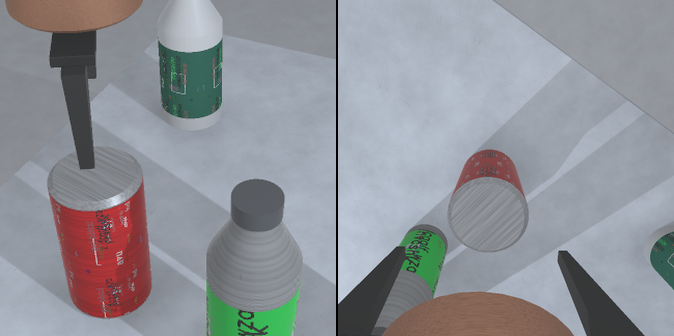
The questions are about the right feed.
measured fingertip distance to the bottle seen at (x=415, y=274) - 5 inches
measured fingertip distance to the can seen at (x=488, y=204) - 2 inches
